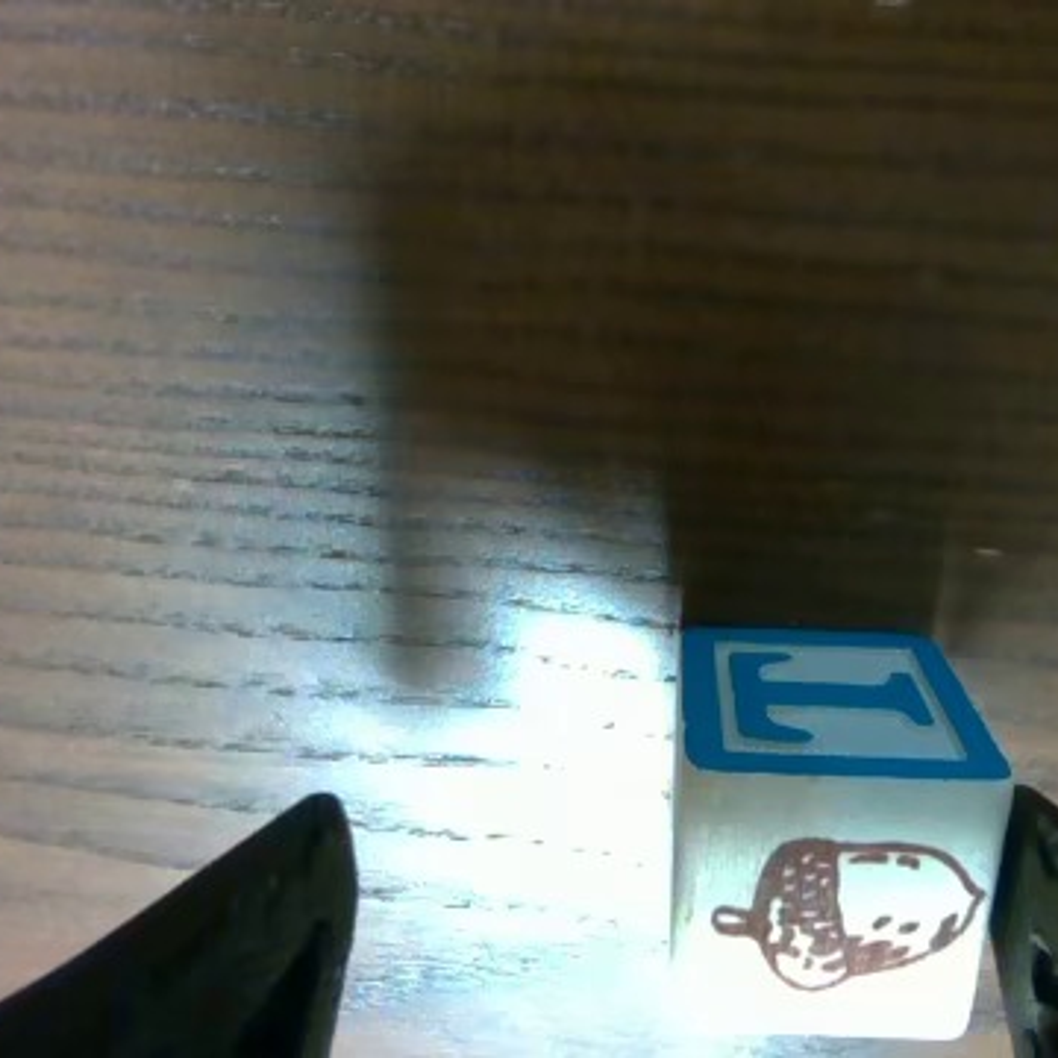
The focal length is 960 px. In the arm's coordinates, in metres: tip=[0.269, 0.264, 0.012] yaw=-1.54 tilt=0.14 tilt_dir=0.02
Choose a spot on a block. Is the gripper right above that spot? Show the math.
Block: pixel (841, 765)
Spot straight below the gripper: (650, 875)
Gap right in the image ≈ 0.017 m
Gap up in the image ≈ 0.014 m
Image right, in the arm's axes = (cos(yaw), sin(yaw)) = (cos(-1.54), sin(-1.54)) = (0.031, -1.000)
Image up, in the arm's axes = (-sin(yaw), cos(yaw)) = (1.000, 0.031)
Move = gap right × image right + gap up × image up = 0.017 × (0.031, -1.000) + 0.014 × (1.000, 0.031) = (0.015, -0.017) m
Goal = tip + move = (0.269, 0.264) + (0.015, -0.017) = (0.284, 0.247) m
Distance to move = √(0.015² + (-0.017)²) = 0.023 m
Lined up (within 0.02 m)? 0.023 ≥ 0.02, so no
